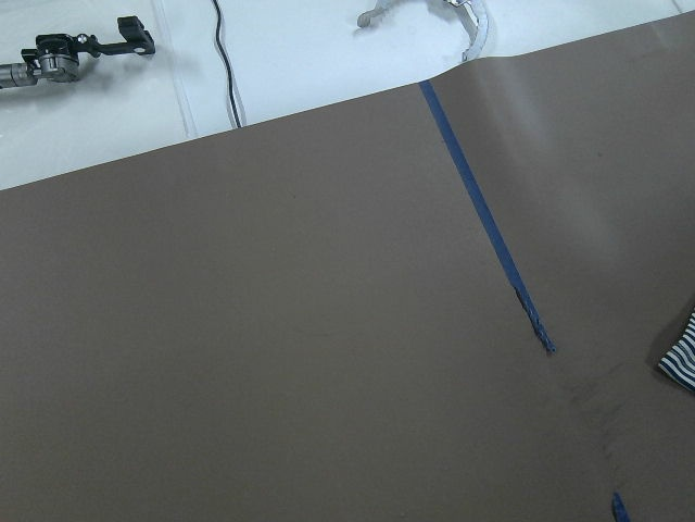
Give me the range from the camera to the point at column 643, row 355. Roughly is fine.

From the viewpoint of this photo, the point at column 643, row 355 is 39 cm away.

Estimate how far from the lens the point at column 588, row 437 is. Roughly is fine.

The distance between the lens and the point at column 588, row 437 is 36 cm.

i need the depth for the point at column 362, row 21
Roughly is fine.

The point at column 362, row 21 appears at a camera distance of 58 cm.

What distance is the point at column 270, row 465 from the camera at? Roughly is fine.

The point at column 270, row 465 is at a depth of 35 cm.

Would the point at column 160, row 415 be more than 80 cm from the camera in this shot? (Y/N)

N

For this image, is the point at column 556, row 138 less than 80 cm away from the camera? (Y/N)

Y

